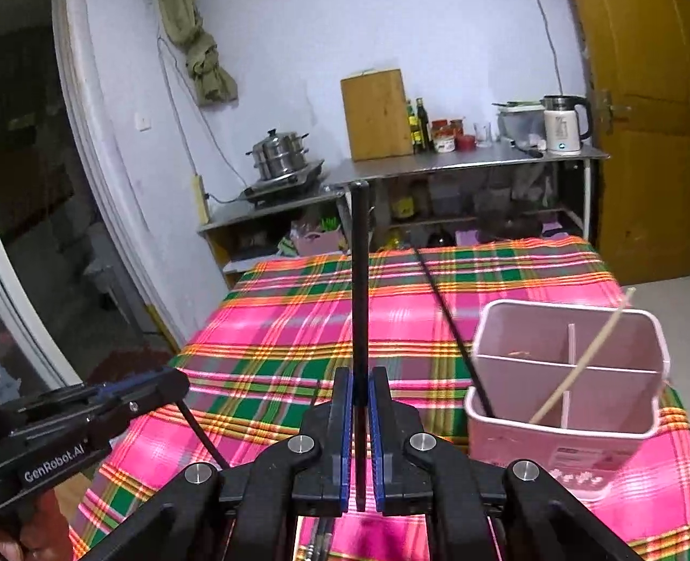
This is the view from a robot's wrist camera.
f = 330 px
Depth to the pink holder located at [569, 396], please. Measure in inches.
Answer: 7.4 inches
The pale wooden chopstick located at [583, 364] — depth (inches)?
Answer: 7.0 inches
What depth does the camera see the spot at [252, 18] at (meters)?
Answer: 1.310 meters
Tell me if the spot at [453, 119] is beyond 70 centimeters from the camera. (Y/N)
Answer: Y
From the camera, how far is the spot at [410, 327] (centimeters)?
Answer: 45.0 centimeters
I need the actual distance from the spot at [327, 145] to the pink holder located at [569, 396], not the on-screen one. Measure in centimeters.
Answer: 166.6 centimeters
